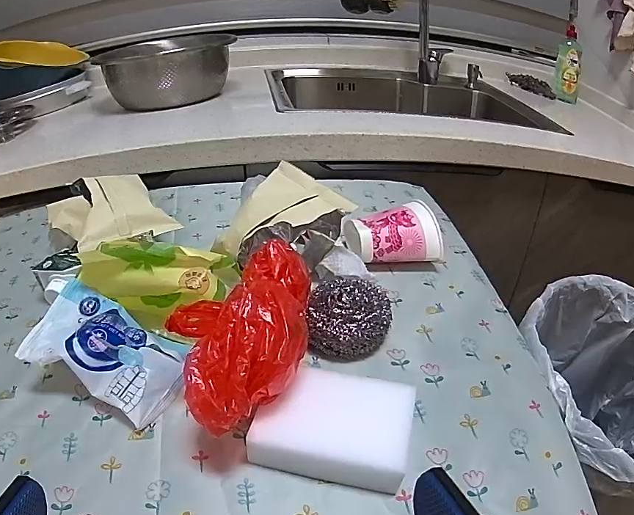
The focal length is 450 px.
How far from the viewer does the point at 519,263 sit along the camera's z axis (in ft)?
2.631

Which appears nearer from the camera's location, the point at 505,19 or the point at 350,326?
the point at 350,326

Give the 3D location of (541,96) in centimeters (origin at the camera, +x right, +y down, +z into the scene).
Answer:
(62.1, -45.4, 106.9)

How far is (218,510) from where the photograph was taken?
238mm

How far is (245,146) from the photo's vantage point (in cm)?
60.4

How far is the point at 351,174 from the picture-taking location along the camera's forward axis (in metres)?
0.649

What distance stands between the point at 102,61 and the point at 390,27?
75.6cm

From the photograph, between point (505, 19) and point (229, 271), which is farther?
point (505, 19)

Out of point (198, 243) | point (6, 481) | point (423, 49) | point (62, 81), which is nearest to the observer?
point (6, 481)

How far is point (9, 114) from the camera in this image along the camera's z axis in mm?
763

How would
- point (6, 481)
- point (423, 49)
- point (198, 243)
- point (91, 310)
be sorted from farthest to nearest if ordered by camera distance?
point (423, 49) → point (198, 243) → point (91, 310) → point (6, 481)

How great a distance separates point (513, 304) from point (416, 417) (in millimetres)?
643

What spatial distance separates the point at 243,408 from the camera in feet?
0.779

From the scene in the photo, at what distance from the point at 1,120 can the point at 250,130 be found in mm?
566

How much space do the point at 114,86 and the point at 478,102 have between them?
2.711 feet

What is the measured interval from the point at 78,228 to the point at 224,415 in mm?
301

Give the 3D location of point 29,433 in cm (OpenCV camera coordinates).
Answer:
(-21.5, 12.8, 27.2)

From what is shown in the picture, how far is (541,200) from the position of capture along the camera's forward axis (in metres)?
0.728

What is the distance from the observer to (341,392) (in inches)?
11.16

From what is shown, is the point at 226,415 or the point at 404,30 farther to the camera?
the point at 404,30

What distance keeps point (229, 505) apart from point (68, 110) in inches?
35.79

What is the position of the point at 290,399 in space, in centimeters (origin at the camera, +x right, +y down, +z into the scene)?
(-1.5, 9.0, 27.8)

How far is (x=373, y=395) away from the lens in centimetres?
28.2
